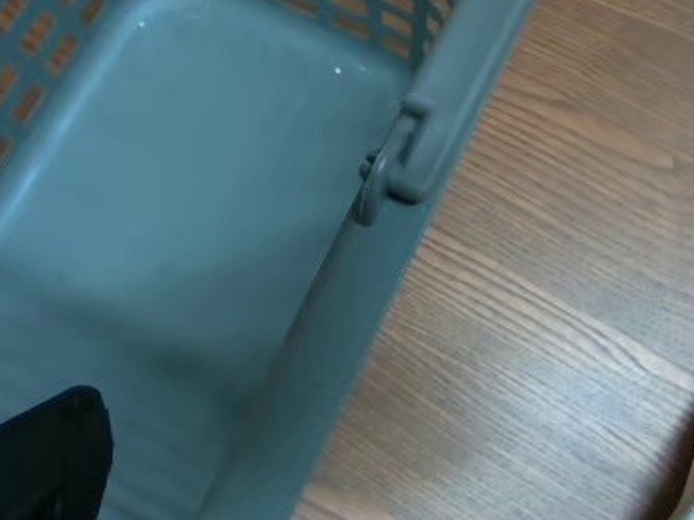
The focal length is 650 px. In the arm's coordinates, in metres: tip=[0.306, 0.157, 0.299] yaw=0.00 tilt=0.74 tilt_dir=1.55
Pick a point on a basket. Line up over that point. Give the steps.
Basket: at (157, 38)
Going straight down, the gripper lands at: (424, 397)
Gap right in the image ~ -0.181 m
Gap up in the image ~ 0.224 m
Image right, in the arm's axes = (cos(yaw), sin(yaw)) = (cos(0.00), sin(0.00)) = (1.000, 0.000)
Image up, in the arm's axes = (-sin(yaw), cos(yaw)) = (0.000, 1.000)
Move = gap right * image right + gap up * image up = -0.181 * (1.000, 0.000) + 0.224 * (0.000, 1.000) = (-0.181, 0.224) m
Target = tip + move = (0.306, 0.157) + (-0.181, 0.224) = (0.125, 0.381) m
Distance to move = sqrt((-0.181)**2 + 0.224**2) = 0.288 m
Lined up before the move (within 0.02 m)? 0.288 >= 0.02, so no
